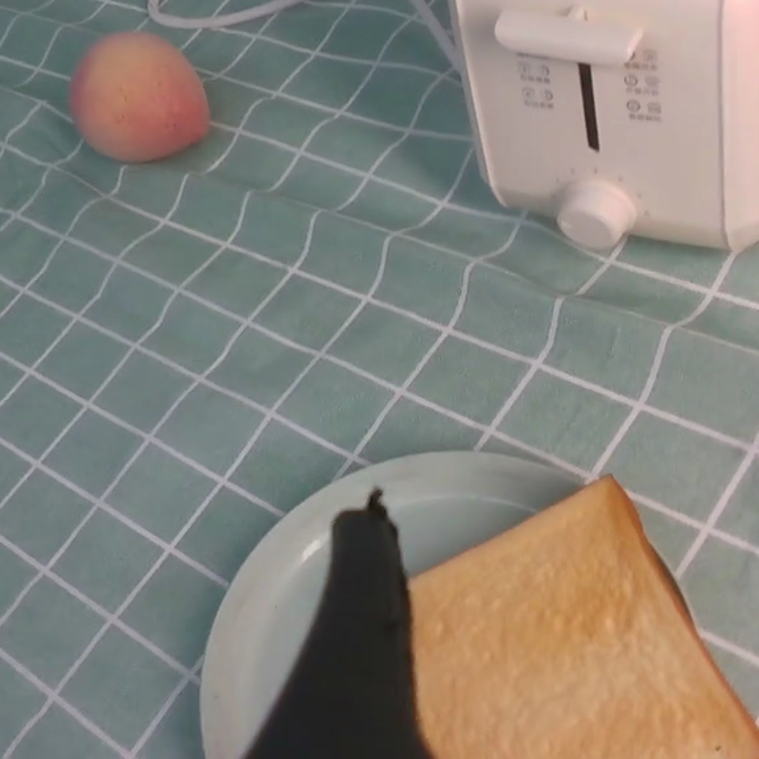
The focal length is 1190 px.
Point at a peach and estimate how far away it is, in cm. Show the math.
Pixel: (136, 90)
Edges: (114, 33), (156, 159)
Span in pixels = √((156 − 114)² + (159 − 33)²) = 133 px
Physical span ≈ 7.5 cm
Depth = focal length × physical span / span in pixels = 1190 × 7.5 / 133 = 67.1 cm
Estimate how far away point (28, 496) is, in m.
0.588
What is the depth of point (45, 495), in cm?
58.4
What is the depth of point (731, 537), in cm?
45.3
